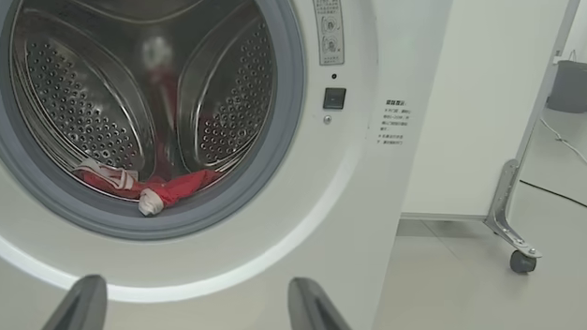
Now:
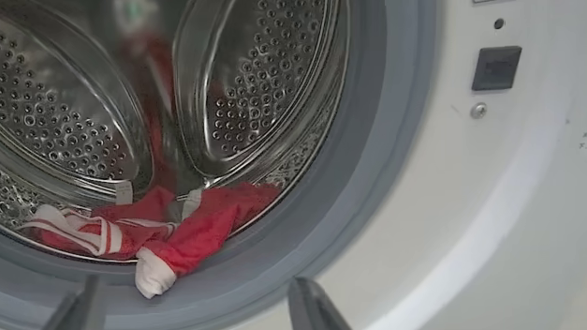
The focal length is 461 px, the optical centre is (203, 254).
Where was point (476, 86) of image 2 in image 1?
[325, 107]
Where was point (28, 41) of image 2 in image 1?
[80, 64]
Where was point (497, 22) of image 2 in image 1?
[333, 75]
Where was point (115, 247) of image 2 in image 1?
[128, 186]
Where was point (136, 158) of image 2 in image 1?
[143, 156]
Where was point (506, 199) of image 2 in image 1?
[345, 169]
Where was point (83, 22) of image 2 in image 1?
[120, 56]
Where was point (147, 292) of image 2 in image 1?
[145, 211]
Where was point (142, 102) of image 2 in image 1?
[153, 116]
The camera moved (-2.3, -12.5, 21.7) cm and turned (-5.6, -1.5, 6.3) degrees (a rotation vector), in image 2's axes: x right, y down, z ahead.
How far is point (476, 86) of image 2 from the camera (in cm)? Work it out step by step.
Match in image 1: (325, 107)
Lens distortion: too large to triangulate
Depth by eye ≈ 23.3 cm
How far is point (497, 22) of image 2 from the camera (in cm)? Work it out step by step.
Match in image 1: (333, 75)
Lens distortion: too large to triangulate
Depth by eye ≈ 21.6 cm
